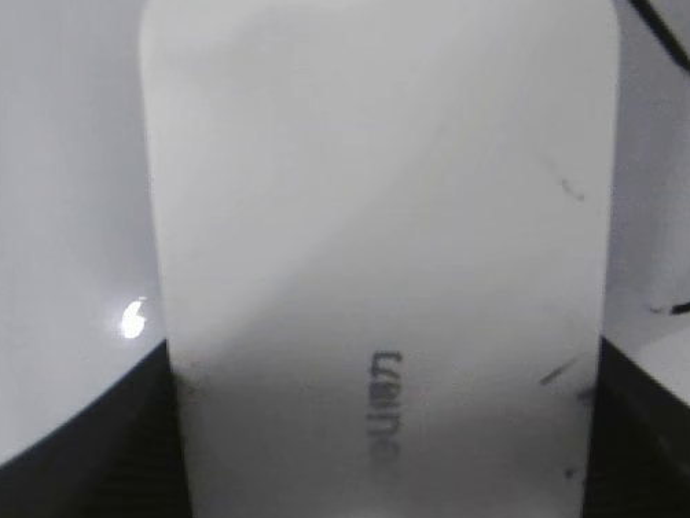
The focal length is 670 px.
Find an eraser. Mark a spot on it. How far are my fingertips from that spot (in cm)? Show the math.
Where the fingertips would meet: pixel (382, 367), depth ≈ 12.1 cm
Eraser: pixel (380, 253), depth ≈ 9.2 cm
Forward = object depth − fingertip depth = 9.2 − 12.1 = -2.9 cm
Right of the fingertips ≈ 0.0 cm
Down from the fingertips ≈ -2.2 cm
Total distance = √(forward² + right² + down²) = √((-2.9)² + 0.0² + (-2.2)²) = 3.6 cm
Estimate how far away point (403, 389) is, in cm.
9.7
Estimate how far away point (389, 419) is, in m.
0.099
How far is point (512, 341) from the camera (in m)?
0.095
